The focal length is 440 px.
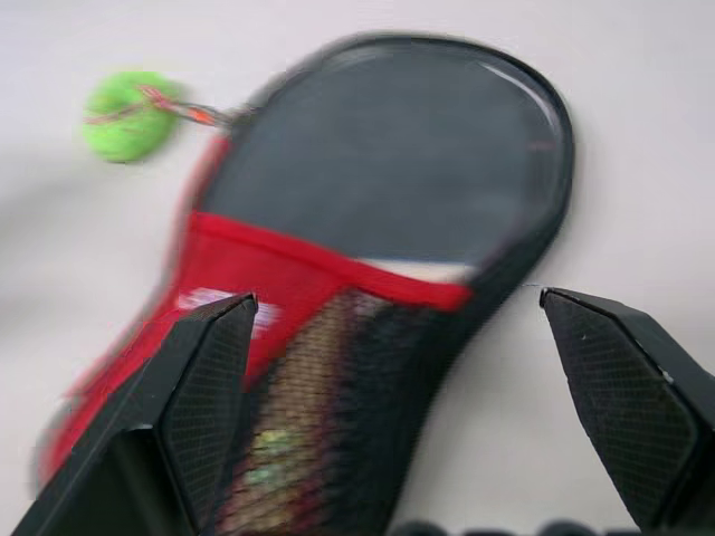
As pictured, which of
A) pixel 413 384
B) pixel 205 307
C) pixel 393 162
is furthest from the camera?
pixel 393 162

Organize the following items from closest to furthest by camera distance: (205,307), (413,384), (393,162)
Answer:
(205,307)
(413,384)
(393,162)

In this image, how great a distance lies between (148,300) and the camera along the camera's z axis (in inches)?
7.89

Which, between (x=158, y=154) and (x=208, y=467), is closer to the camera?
(x=208, y=467)

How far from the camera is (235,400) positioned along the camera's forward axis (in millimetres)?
86

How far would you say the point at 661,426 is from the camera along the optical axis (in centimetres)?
6.4

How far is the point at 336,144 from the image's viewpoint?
227 millimetres

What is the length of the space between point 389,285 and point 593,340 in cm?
9.6

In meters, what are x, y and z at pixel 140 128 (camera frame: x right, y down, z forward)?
(-0.128, -0.084, 0.265)

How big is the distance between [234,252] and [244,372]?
0.105 metres

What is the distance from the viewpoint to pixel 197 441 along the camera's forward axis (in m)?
0.068

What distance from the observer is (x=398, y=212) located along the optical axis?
0.201m

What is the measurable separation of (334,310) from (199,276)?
0.062m

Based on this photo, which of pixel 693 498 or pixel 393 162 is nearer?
pixel 693 498

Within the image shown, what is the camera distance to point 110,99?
0.924 ft

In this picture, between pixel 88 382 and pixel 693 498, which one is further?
pixel 88 382

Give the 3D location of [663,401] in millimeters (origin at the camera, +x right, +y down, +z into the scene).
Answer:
(46, 20, 64)

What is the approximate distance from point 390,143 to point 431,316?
0.325 feet

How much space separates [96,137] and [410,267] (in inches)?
8.37

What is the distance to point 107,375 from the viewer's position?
0.568 ft

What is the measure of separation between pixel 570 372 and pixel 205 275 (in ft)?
0.477

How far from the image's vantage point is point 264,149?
0.231 m

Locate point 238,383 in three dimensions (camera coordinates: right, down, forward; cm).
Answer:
(-2.3, 2.3, 8.9)
